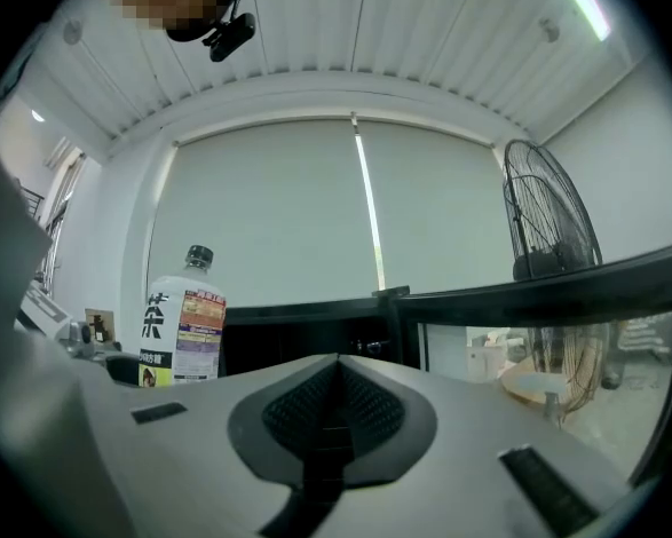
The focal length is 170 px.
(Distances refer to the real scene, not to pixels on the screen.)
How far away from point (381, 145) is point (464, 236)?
1031 mm

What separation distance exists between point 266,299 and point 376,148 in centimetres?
147.2

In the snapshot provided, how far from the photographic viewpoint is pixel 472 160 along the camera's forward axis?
53.75 inches

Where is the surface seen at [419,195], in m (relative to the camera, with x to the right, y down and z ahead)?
(0.656, -0.583, 1.225)

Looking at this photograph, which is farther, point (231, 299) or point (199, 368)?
point (231, 299)

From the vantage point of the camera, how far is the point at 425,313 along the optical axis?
0.741 ft

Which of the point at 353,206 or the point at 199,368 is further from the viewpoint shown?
the point at 353,206

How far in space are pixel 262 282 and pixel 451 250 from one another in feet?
4.485

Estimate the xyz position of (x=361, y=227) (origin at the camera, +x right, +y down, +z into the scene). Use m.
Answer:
(0.170, -0.284, 1.146)

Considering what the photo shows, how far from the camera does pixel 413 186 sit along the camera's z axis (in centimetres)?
123.6

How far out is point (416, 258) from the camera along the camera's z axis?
113.4cm

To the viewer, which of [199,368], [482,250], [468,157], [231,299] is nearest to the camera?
[199,368]

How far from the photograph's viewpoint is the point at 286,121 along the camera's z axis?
1294 millimetres

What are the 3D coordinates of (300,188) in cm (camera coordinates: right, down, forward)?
(-25.8, -58.6, 117.9)

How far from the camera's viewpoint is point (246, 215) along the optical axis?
1126 millimetres

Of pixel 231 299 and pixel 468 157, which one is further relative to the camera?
pixel 468 157

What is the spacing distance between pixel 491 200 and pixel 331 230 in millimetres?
1622

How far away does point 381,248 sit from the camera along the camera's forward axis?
3.705 ft

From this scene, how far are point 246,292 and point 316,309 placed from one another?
903 millimetres

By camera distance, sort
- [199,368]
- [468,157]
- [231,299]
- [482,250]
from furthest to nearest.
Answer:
[468,157] → [482,250] → [231,299] → [199,368]

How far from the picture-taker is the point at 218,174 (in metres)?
1.178

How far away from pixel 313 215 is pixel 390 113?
132.9 centimetres

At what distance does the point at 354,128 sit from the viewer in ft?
4.310
